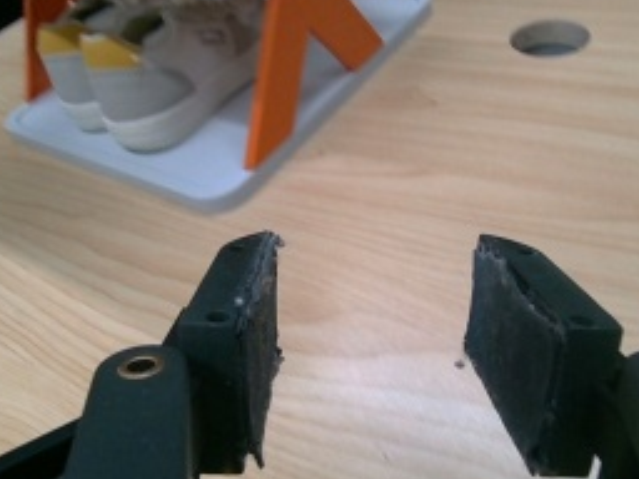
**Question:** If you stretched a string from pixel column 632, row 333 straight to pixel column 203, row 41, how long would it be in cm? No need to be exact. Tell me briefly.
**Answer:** The direct distance between pixel column 632, row 333 and pixel column 203, row 41 works out to 28cm.

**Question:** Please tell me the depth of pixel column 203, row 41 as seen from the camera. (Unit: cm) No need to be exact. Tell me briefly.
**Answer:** In camera coordinates, pixel column 203, row 41 has a depth of 34cm.

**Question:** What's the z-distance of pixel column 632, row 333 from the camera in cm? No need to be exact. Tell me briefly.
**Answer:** The distance from the camera to pixel column 632, row 333 is 20cm.

